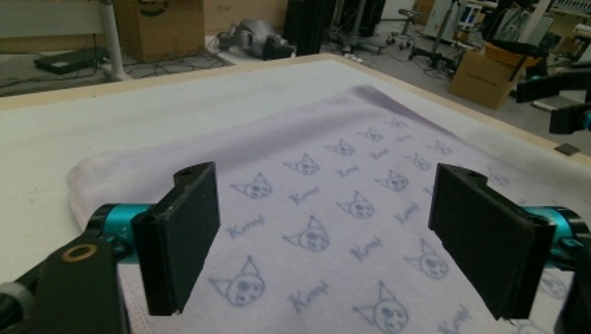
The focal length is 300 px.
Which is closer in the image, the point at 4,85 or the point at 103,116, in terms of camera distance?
the point at 103,116

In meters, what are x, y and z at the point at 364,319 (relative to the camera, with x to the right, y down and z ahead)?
(0.037, 0.082, 0.162)

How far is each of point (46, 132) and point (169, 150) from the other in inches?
3.94

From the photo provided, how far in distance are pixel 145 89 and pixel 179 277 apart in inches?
12.75

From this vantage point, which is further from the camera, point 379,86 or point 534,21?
point 534,21

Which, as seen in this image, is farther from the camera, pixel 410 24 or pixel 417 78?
pixel 410 24

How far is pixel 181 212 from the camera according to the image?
7.4 centimetres

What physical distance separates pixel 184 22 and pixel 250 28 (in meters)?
0.50

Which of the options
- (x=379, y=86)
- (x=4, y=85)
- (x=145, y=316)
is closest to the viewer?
(x=145, y=316)

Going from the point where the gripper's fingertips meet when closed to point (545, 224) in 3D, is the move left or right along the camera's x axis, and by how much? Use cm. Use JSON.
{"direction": "right", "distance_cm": 4.1}

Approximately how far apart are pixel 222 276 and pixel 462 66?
9.269 feet

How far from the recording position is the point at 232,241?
0.619 ft

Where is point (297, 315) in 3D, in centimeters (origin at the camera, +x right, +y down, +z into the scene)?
(0.1, 7.8, 15.8)

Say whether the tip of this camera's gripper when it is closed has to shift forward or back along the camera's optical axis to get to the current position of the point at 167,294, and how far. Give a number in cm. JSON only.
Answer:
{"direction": "back", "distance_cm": 4.7}

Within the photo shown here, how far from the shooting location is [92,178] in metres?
0.21

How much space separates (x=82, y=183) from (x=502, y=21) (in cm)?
377.2

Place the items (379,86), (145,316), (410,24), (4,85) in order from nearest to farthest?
(145,316)
(379,86)
(4,85)
(410,24)

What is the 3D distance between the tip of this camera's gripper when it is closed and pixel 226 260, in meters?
0.09

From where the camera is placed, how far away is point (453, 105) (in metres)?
0.52

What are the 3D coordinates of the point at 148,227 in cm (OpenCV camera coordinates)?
(-3.1, 1.3, 6.4)

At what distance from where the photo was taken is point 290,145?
0.959ft

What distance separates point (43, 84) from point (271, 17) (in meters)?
2.04

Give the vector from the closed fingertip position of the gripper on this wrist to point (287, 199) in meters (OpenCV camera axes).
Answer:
(-0.016, 0.017, 0.116)

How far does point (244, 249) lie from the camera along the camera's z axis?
0.18 metres

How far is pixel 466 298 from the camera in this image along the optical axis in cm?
18.3

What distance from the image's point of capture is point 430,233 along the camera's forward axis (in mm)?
225

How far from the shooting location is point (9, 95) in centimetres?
146.0
